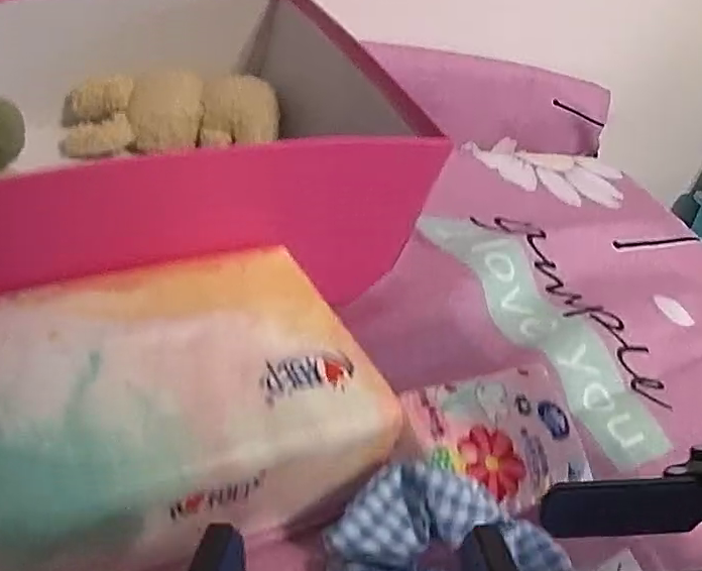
**What's the range from the camera to the spot at pixel 288,330?**
189mm

**Depth of the spot at pixel 164,503 from the viewer?**
144mm

**If I'm looking through this camera, how far away is the spot at pixel 351,62?**
285mm

**Please give distance of the spot at pixel 351,62 from the spot at pixel 584,531.**
226mm

**How far would I have to move to get from the spot at pixel 517,17 to the spot at pixel 253,195 in a straight line?**
377mm

**Estimate the camera's range to the spot at pixel 253,195.**
207mm

